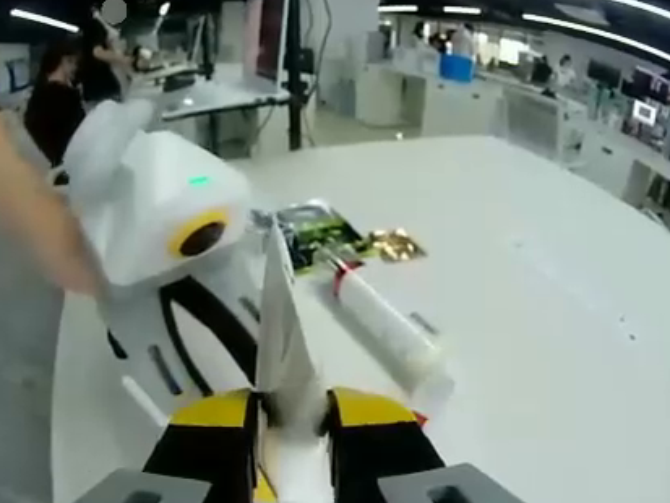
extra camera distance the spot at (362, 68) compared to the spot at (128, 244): 3325 mm
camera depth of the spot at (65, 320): 284 mm
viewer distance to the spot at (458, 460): 213 mm
